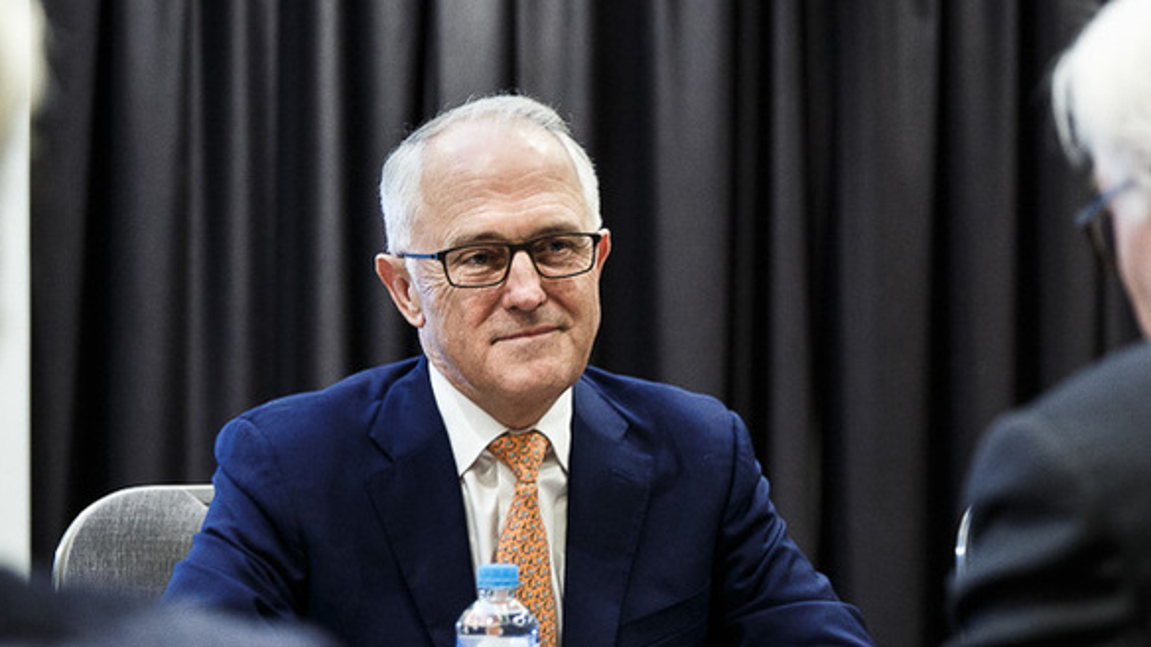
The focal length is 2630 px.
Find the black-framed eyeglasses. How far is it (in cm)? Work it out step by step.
Pixel: (503, 257)
Edge pixels: (397, 255), (600, 251)
Size in pixels = sqrt((600 - 397)^2 + (255 - 251)^2) = 203 px
Real size ≈ 16.7 cm
Distance from the camera = focal length * real size / size in pixels = 2630 * 16.7 / 203 = 216.4 cm
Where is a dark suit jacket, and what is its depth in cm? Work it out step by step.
Pixel: (629, 551)
Edge pixels: (215, 480), (866, 628)
Size in pixels = sqrt((866 - 215)^2 + (628 - 480)^2) = 668 px
Real size ≈ 53.6 cm
Distance from the camera = focal length * real size / size in pixels = 2630 * 53.6 / 668 = 211.0 cm
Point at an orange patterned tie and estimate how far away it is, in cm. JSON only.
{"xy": [527, 529], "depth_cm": 210.5}
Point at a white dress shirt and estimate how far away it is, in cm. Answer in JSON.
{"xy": [489, 521], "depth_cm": 213.9}
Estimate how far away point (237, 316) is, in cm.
273.9
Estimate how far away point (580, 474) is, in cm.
214.6
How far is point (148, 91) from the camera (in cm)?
272.4
